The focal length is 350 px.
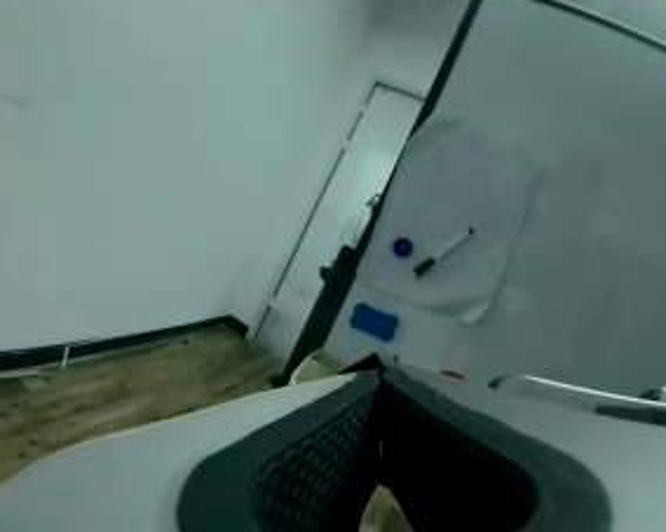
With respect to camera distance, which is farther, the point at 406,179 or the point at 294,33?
the point at 294,33

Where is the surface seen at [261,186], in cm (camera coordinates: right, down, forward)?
(-51.9, -56.1, 248.5)

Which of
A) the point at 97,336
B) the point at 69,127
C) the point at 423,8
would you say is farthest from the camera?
the point at 423,8

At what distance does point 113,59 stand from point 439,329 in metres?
1.431

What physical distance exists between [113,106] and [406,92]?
88.16 inches

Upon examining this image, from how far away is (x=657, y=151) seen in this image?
1.421ft

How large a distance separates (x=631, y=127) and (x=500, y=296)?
37.1cm

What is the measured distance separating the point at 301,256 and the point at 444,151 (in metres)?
2.445

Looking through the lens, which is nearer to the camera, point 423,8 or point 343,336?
point 343,336

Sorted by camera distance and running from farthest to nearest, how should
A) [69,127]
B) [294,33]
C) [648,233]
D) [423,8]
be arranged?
[423,8]
[294,33]
[69,127]
[648,233]

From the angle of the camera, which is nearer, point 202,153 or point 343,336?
point 343,336

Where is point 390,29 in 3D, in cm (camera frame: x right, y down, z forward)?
(49.2, -211.5, 269.9)

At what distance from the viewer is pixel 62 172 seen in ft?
3.808

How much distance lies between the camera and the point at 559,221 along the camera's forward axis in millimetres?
484

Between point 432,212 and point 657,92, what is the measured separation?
18.69 inches

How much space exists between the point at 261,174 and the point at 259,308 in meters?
1.136

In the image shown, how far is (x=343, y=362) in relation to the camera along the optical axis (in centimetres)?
57.4

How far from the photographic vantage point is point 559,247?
0.484 meters

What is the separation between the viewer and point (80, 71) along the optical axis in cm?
101.3

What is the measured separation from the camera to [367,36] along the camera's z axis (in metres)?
2.733

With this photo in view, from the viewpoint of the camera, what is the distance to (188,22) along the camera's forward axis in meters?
1.281

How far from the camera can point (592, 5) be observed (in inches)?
75.27

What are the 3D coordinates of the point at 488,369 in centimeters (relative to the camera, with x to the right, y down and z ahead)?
(23.3, 16.4, 51.4)
